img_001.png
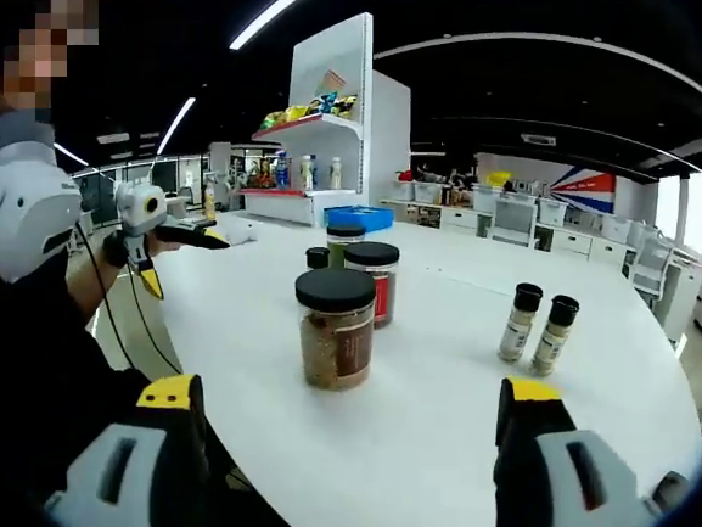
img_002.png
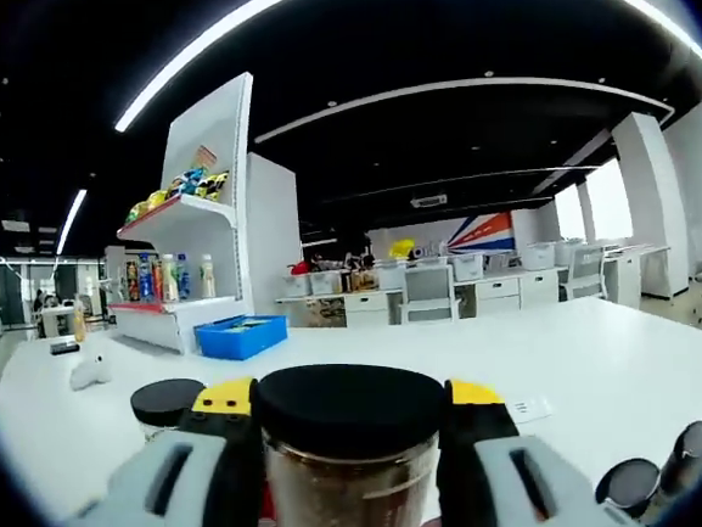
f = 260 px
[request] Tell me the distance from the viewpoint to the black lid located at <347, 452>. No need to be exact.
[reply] 0.07 meters
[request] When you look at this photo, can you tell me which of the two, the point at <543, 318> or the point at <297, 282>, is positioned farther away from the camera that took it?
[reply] The point at <297, 282>
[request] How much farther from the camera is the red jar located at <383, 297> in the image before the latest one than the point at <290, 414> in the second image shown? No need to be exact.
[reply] 0.30 meters
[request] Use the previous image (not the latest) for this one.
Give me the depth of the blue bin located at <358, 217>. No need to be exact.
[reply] 1.05 meters
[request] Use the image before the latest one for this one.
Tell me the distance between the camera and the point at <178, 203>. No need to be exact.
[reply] 5.12 meters
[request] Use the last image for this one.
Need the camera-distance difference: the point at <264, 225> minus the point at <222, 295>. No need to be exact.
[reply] 1.92 meters
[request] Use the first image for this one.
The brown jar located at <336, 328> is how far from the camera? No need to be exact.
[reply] 0.24 meters
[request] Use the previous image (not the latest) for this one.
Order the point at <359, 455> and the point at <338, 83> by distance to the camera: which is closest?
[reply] The point at <359, 455>
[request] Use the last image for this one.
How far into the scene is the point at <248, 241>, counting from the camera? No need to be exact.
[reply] 2.64 meters
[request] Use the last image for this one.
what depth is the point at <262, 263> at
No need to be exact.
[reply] 2.79 meters
